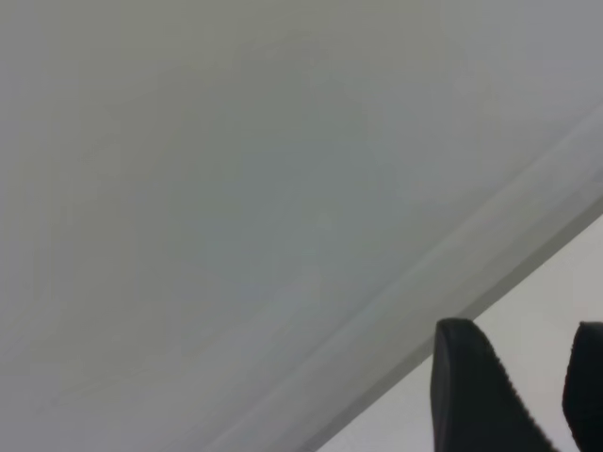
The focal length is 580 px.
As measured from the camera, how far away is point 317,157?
42.8 centimetres

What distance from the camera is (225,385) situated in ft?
1.69

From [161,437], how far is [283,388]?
11.6 centimetres

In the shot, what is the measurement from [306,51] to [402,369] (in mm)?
313

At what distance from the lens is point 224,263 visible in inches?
17.26

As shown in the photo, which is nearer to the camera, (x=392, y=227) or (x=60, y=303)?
(x=60, y=303)

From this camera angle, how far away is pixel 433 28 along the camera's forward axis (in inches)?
16.58

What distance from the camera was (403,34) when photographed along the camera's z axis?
0.41m

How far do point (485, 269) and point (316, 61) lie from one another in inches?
12.21

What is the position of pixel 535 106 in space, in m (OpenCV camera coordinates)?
(0.206, -0.115, 0.528)

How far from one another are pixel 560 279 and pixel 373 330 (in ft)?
0.59

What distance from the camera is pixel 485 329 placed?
1.766 ft

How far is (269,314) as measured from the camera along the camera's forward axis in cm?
49.4

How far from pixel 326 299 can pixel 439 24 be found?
248 millimetres

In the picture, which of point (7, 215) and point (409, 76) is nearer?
point (7, 215)

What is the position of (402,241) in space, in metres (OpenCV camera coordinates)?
(0.088, 0.008, 0.534)

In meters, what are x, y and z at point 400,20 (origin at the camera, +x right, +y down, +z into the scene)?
(0.064, -0.148, 0.402)

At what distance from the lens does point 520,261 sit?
59.7cm

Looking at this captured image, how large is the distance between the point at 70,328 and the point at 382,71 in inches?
11.18

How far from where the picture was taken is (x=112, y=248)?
38.4 cm

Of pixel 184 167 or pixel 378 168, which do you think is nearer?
pixel 184 167
